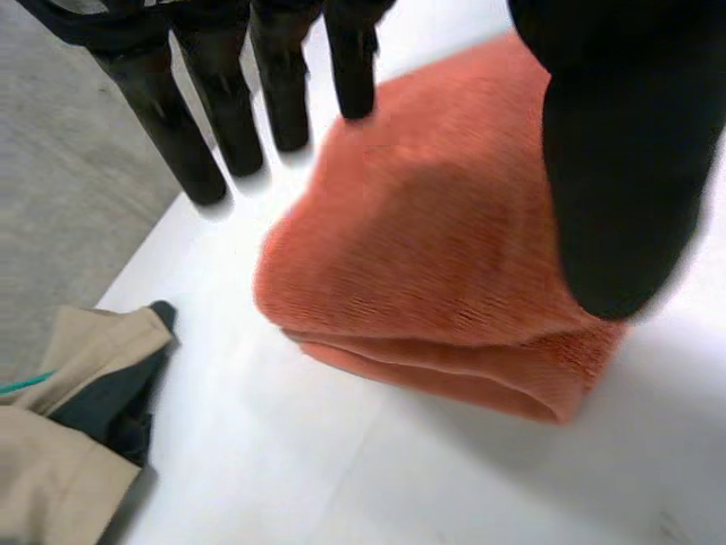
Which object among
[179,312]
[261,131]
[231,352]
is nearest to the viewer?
[231,352]

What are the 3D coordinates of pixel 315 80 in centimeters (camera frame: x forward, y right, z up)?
(54.6, -5.9, 24.1)

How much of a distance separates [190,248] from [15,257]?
9.73 inches

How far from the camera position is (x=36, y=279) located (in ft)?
1.873

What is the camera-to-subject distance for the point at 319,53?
59.8 cm

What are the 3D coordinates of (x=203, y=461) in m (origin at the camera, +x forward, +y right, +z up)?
(0.284, -0.103, -0.119)

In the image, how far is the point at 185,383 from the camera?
0.343m

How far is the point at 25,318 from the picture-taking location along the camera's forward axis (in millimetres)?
573

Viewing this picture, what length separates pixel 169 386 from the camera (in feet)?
1.162

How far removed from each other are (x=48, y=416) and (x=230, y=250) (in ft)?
0.641

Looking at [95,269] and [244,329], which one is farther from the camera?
[95,269]

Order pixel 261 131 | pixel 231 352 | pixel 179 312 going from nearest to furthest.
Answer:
pixel 231 352
pixel 179 312
pixel 261 131

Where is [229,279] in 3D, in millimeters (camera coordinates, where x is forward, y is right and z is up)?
(393, -119, -3)

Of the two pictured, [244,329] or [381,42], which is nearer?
[244,329]

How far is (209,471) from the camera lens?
0.275 metres

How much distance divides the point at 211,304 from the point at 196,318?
1.8cm

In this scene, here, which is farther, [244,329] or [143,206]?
[143,206]

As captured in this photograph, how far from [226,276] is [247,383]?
132 millimetres

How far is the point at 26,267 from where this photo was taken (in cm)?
56.2

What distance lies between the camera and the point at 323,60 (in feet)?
1.871

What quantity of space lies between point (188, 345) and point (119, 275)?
0.328m

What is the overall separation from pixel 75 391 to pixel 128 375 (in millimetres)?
47

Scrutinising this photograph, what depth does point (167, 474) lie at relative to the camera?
0.297 metres
